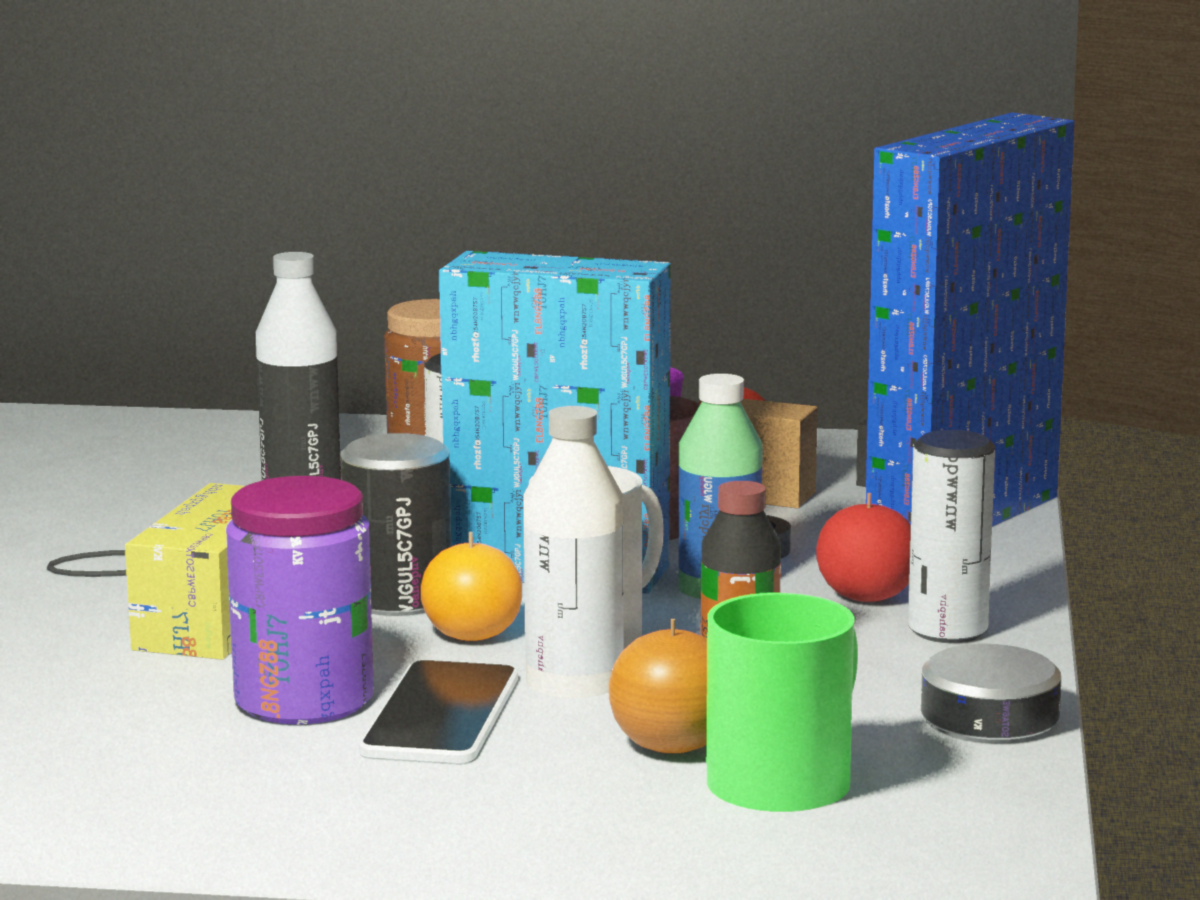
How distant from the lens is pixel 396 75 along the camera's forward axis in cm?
244.0

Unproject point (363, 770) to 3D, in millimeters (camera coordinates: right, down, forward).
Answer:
(-140, 189, 1668)

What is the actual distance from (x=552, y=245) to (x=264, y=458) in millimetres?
429

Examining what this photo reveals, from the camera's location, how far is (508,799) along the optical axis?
5.339 feet

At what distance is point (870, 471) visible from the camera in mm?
2048

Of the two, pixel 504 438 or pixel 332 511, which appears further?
pixel 504 438

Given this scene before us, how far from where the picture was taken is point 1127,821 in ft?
10.561

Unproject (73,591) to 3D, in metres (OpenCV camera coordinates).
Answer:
(-0.368, 0.099, 1.970)

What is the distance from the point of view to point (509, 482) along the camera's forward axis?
1.964 m

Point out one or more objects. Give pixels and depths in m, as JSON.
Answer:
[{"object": "can", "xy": [401, 512], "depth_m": 1.895}]

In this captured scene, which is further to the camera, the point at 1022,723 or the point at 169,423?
the point at 169,423

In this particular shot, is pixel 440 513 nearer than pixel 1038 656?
No

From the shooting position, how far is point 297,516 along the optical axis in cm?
169.6

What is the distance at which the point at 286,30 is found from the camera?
2441mm

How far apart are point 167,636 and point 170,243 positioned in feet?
2.414

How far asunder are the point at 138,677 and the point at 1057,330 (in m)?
0.747

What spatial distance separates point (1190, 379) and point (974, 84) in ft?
7.828

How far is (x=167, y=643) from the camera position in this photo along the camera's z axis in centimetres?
184.9
